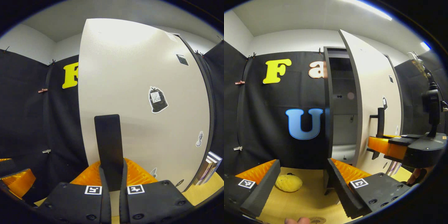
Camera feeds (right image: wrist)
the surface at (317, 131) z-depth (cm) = 81
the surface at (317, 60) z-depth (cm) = 90
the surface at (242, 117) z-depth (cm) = 59
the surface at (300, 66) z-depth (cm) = 83
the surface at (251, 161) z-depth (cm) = 61
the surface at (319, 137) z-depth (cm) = 81
